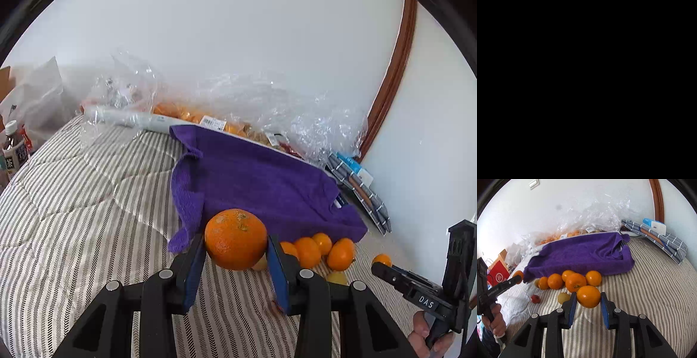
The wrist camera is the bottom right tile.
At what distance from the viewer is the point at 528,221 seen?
0.445 metres

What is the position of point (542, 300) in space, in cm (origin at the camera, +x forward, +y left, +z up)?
(17.9, 11.4, -6.9)

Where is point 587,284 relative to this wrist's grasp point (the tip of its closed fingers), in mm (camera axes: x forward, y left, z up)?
(48, 4, 11)

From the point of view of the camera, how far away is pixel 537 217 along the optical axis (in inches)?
16.89

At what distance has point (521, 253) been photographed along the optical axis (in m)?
0.367

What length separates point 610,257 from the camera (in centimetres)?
23.2

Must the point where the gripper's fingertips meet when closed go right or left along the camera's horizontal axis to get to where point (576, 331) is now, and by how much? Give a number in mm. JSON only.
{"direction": "left", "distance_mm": 22}

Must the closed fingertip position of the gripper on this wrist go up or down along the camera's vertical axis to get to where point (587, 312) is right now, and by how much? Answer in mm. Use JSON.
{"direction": "down", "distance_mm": 34}

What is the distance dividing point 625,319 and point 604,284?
120 millimetres

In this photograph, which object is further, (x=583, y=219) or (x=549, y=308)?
(x=583, y=219)

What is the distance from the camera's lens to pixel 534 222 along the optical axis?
45.8 centimetres

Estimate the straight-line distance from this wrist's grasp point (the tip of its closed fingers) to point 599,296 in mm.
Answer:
27

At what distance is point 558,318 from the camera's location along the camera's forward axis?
6.3 cm

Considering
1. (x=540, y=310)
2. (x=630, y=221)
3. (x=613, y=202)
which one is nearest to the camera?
(x=540, y=310)

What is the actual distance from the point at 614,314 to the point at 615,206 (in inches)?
15.03

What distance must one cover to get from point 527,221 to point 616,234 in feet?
2.156

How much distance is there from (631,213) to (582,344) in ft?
1.357

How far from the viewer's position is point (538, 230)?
501mm

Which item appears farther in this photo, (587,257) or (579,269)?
(587,257)

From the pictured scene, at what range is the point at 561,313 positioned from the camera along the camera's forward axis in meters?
0.070

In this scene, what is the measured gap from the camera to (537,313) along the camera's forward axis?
151 millimetres

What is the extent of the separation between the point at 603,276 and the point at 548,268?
14.8cm

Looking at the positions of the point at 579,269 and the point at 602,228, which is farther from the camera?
the point at 602,228

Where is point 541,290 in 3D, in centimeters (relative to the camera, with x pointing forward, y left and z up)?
(20.8, 13.3, -4.8)

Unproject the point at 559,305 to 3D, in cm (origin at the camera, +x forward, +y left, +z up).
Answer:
(16.3, 6.1, -6.9)

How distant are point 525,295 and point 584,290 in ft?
0.717

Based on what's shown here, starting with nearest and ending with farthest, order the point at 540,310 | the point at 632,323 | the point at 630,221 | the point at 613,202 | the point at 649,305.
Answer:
the point at 632,323
the point at 649,305
the point at 540,310
the point at 613,202
the point at 630,221
